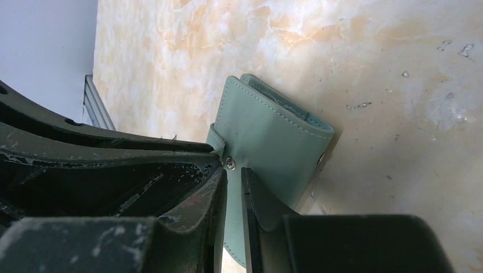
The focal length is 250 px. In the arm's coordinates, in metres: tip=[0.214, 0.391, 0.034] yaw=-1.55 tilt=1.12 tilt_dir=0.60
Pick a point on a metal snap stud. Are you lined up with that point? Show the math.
Metal snap stud: at (230, 161)
Going straight down, the gripper lands at: (260, 168)
Error right in the picture: about -0.011 m
Error up in the picture: about 0.005 m
Picture right, in the arm's axes = (cos(yaw), sin(yaw)) = (cos(-1.55), sin(-1.55)) = (0.021, -1.000)
Picture up, in the arm's axes = (-sin(yaw), cos(yaw)) = (1.000, 0.021)
Move = error right * picture right + error up * picture up = -0.011 * (0.021, -1.000) + 0.005 * (1.000, 0.021) = (0.005, 0.011) m
Target = tip + move = (0.214, 0.391) + (0.005, 0.011) = (0.219, 0.402) m
Distance to move = sqrt(0.005^2 + 0.011^2) = 0.012 m
Lined up (within 0.02 m)? 0.012 < 0.02, so yes
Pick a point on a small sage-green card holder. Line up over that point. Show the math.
Small sage-green card holder: at (265, 133)
Going straight down, the gripper lands at: (260, 168)
Error right in the picture: about 0.020 m
Error up in the picture: about 0.024 m
Picture right, in the arm's axes = (cos(yaw), sin(yaw)) = (cos(-1.55), sin(-1.55)) = (0.021, -1.000)
Picture up, in the arm's axes = (-sin(yaw), cos(yaw)) = (1.000, 0.021)
Move = error right * picture right + error up * picture up = 0.020 * (0.021, -1.000) + 0.024 * (1.000, 0.021) = (0.024, -0.019) m
Target = tip + move = (0.214, 0.391) + (0.024, -0.019) = (0.238, 0.372) m
Distance to move = sqrt(0.024^2 + (-0.019)^2) = 0.031 m
Already lined up (within 0.02 m)? 0.031 >= 0.02, so no
